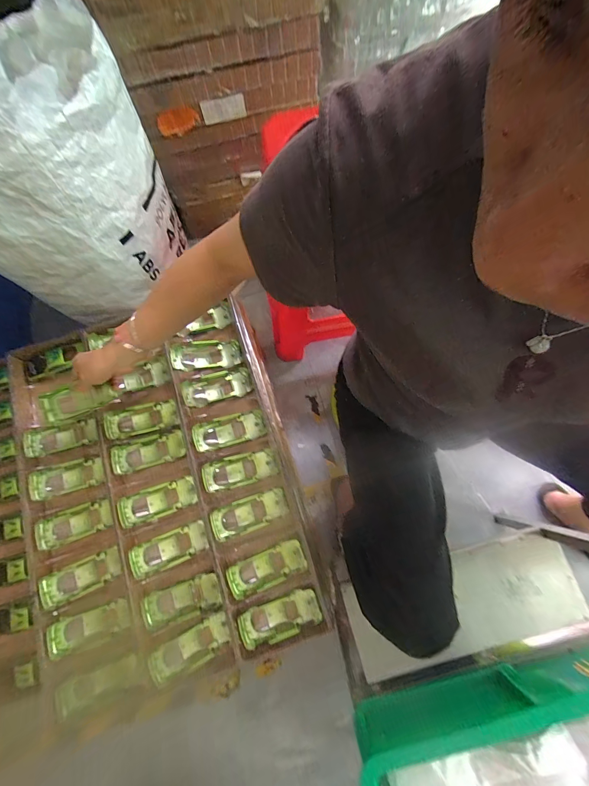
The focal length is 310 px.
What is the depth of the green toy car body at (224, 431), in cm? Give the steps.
Edge pixels: (192, 440), (264, 422)
Actual span ≈ 14.1 cm
Span in the image = sqrt((264 - 192)^2 + (440 - 422)^2) = 74 px
Depth = focal length * actual span / span in the image = 310 * 14.1 / 74 = 59.1 cm
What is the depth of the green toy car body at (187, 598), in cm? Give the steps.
Edge pixels: (142, 615), (220, 587)
Actual span ≈ 14.0 cm
Span in the image = sqrt((220 - 142)^2 + (615 - 587)^2) = 83 px
Depth = focal length * actual span / span in the image = 310 * 14.0 / 83 = 52.3 cm
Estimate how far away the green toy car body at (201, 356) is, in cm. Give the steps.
Edge pixels: (170, 359), (242, 352)
Actual span ≈ 14.5 cm
Span in the image = sqrt((242 - 170)^2 + (359 - 352)^2) = 72 px
Depth = focal length * actual span / span in the image = 310 * 14.5 / 72 = 62.4 cm
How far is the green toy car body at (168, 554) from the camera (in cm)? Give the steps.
Edge pixels: (129, 568), (206, 532)
Actual span ≈ 14.9 cm
Span in the image = sqrt((206 - 129)^2 + (568 - 532)^2) = 85 px
Depth = focal length * actual span / span in the image = 310 * 14.9 / 85 = 54.3 cm
